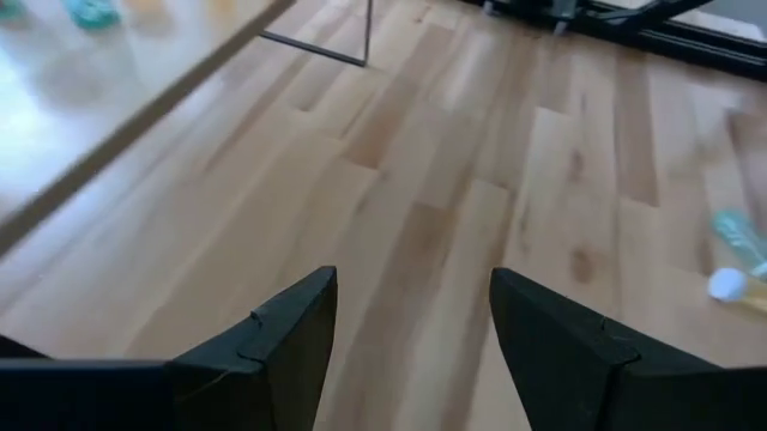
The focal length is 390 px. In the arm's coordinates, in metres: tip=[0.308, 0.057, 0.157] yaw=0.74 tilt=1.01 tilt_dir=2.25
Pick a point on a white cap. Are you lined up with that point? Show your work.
White cap: at (728, 281)
Spot straight below the gripper: (381, 414)
Error right in the image: about 0.277 m
Error up in the image: about 0.095 m
Image right, in the arm's axes = (cos(yaw), sin(yaw)) = (cos(0.74), sin(0.74)) = (0.738, 0.674)
Image up, in the arm's axes = (-sin(yaw), cos(yaw)) = (-0.674, 0.738)
Move = error right * image right + error up * image up = 0.277 * (0.738, 0.674) + 0.095 * (-0.674, 0.738) = (0.140, 0.257) m
Target = tip + move = (0.308, 0.057) + (0.140, 0.257) = (0.448, 0.314) m
Length of the move = sqrt(0.140^2 + 0.257^2) = 0.293 m
Lined up (within 0.02 m)? 0.293 >= 0.02, so no
